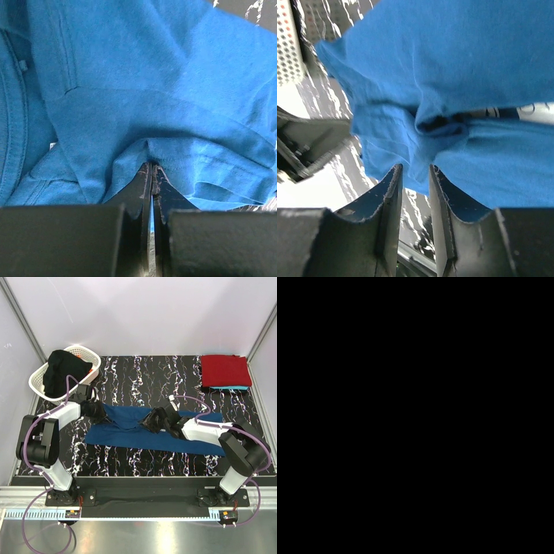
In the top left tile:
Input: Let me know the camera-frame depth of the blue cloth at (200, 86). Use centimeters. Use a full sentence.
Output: In this image, the depth of the blue cloth at (200, 86) is roughly 14.8 cm.
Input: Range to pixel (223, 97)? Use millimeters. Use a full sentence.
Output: The range from the camera to pixel (223, 97) is 165 mm.
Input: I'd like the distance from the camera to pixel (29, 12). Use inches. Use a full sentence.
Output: The camera is separated from pixel (29, 12) by 3.5 in.
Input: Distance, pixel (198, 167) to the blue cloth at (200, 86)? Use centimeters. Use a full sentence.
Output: The straight-line distance between pixel (198, 167) and the blue cloth at (200, 86) is 6.3 cm.
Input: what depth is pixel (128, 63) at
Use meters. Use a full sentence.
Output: The range from the camera to pixel (128, 63) is 0.121 m.
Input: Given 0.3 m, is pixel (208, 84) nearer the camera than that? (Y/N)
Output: Y.
